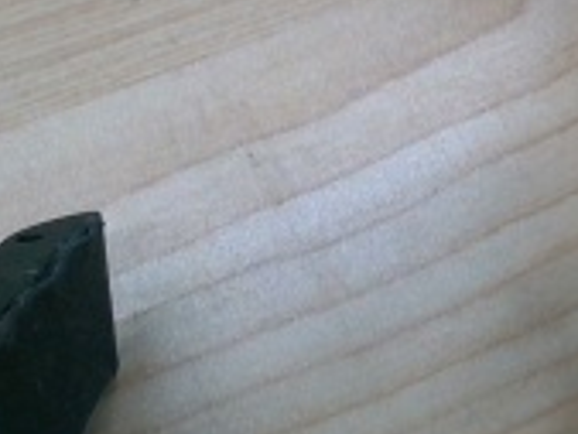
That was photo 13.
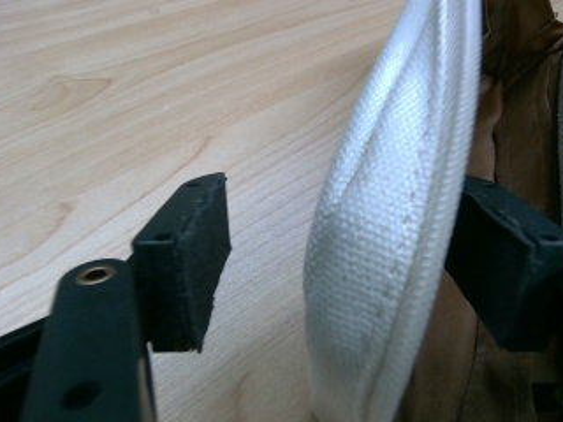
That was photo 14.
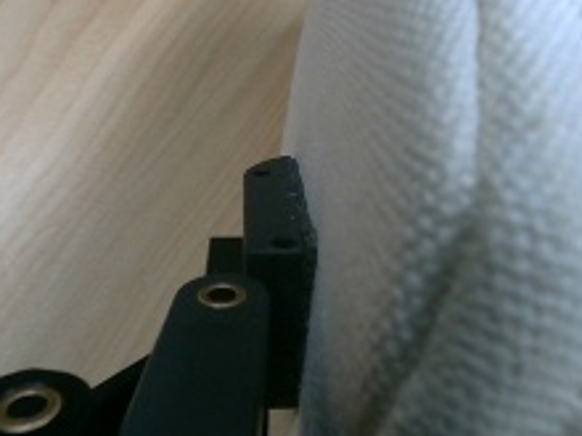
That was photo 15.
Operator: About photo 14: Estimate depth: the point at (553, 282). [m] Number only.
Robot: 0.068
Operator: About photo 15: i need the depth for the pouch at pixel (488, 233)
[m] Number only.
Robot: 0.060
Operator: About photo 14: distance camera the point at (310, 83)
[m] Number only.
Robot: 0.212
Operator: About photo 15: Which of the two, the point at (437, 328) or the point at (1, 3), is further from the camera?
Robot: point at (1, 3)
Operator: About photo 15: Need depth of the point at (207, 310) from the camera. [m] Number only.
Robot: 0.075
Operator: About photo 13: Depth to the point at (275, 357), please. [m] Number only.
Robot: 0.103
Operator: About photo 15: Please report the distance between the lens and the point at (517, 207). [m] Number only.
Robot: 0.059
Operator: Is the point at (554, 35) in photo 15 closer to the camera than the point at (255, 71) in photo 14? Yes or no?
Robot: Yes
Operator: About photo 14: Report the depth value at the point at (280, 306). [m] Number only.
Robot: 0.139
